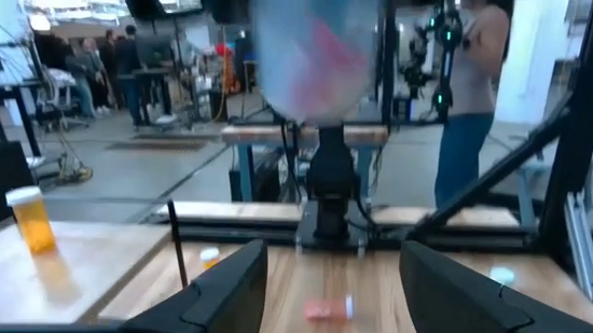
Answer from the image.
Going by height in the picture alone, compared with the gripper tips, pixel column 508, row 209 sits higher.
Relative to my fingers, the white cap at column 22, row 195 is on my left.
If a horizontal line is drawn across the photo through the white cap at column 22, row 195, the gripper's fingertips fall below it.
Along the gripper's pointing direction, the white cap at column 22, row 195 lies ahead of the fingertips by 21.4 cm.
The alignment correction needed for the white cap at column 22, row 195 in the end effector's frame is 28.5 cm to the left and 5.6 cm down.
